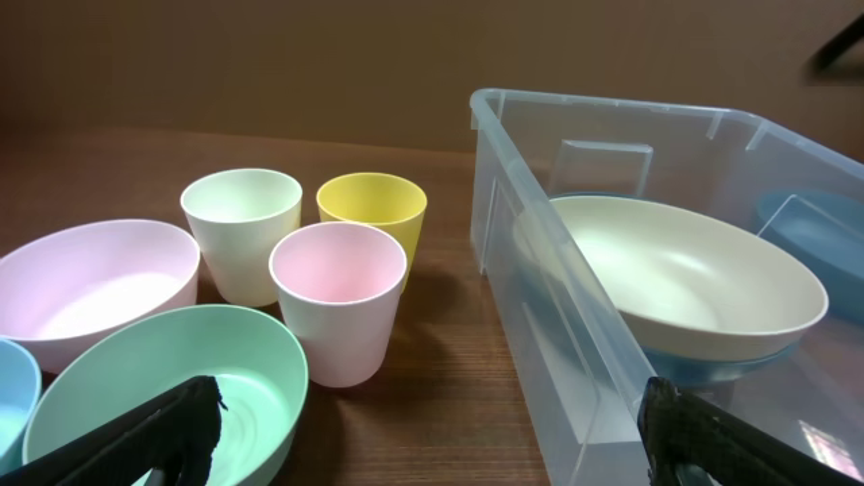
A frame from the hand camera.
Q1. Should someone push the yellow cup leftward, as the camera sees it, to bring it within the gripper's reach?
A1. no

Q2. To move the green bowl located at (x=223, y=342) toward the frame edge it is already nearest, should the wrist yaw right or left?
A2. right

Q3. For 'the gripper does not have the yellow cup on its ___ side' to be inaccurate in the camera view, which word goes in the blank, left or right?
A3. left

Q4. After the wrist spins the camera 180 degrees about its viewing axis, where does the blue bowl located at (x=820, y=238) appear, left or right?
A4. left

